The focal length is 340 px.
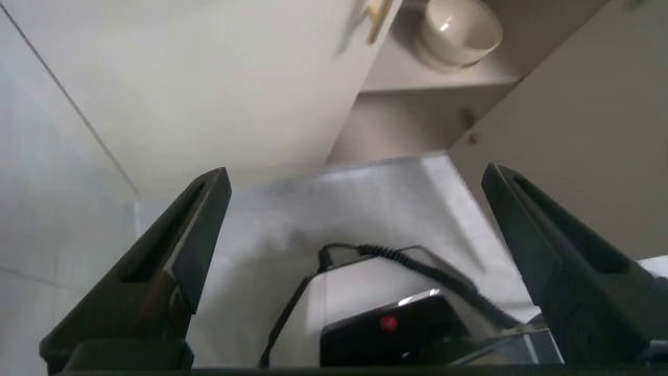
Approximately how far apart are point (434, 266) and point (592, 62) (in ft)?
1.49

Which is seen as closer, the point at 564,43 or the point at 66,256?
the point at 66,256

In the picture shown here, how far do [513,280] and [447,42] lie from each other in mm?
728

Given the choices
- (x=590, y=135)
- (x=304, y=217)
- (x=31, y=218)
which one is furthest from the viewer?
(x=304, y=217)

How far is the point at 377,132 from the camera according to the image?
0.91 m

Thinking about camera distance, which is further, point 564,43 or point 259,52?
point 564,43

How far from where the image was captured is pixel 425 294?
0.64m

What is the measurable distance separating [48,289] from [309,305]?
356mm

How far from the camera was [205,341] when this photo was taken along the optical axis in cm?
72.3

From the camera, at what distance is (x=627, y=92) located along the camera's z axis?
0.55 m

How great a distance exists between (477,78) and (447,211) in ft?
1.49

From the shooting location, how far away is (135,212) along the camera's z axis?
770 millimetres

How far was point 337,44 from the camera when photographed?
17.14 inches

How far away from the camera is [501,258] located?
1008 mm

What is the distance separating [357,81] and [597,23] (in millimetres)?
420

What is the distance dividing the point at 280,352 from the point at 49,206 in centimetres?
39.0

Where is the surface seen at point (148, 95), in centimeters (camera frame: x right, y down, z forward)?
(-23.3, -12.2, 42.4)

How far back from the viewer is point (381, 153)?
88.9 centimetres

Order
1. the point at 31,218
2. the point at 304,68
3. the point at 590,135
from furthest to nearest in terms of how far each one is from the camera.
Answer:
the point at 590,135
the point at 304,68
the point at 31,218

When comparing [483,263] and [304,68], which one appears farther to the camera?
[483,263]

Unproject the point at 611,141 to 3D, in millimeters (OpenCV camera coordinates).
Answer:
(485, -89, 586)

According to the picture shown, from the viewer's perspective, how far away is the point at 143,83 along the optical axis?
403 mm

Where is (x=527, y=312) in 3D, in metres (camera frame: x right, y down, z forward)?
(0.541, 0.337, 0.939)
